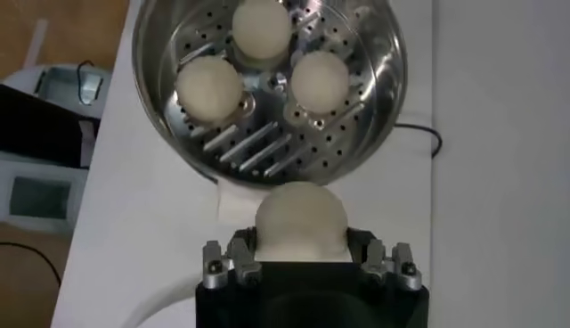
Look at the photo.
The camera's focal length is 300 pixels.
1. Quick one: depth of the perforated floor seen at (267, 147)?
371 millimeters
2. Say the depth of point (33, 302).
1090 millimeters
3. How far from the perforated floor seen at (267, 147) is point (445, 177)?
348 millimeters
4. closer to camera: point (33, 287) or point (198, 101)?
point (198, 101)
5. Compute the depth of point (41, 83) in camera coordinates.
999 millimeters
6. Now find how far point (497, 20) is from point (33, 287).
1589 millimeters
